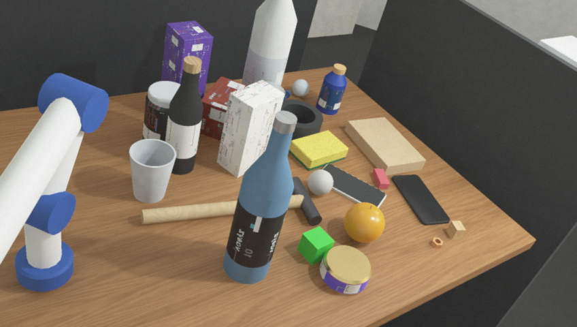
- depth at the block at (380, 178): 1155 millimeters.
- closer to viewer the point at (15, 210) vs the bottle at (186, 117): The point at (15, 210).
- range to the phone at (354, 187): 1125 millimeters.
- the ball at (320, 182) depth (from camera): 1060 millimeters.
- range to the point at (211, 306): 832 millimeters.
